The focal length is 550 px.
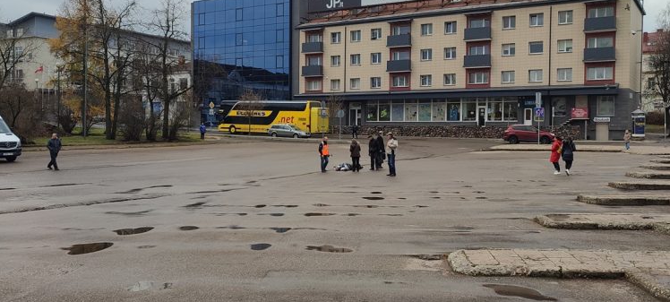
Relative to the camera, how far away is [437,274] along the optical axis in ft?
20.0

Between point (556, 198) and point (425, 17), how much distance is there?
47633 mm

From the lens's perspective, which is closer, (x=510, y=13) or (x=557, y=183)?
(x=557, y=183)

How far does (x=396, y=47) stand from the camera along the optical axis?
195 ft

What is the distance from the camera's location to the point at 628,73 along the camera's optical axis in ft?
156

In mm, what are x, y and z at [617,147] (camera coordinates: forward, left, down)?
(34601, -18008, -228)

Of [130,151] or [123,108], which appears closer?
[130,151]

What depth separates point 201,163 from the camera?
25.7 metres

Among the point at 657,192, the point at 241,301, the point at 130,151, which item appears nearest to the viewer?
the point at 241,301

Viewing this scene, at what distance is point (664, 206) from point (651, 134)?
48.7 meters

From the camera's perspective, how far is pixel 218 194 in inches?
561

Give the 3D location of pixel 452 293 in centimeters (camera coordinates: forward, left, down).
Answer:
(538, -115, 140)

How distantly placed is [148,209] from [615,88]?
4583cm

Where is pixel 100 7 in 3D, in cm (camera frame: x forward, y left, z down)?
(4212, 1782, -1092)

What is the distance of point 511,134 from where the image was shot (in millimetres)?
42195

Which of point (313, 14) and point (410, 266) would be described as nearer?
point (410, 266)

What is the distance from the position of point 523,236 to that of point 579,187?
7.78m

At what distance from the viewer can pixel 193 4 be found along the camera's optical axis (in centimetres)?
7925

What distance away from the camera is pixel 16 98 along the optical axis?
35.5 metres

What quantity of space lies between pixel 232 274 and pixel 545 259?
11.9 feet

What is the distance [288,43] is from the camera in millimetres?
71199

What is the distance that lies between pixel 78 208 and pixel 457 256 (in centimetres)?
867

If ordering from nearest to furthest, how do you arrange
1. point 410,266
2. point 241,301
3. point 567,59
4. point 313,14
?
point 241,301 → point 410,266 → point 567,59 → point 313,14
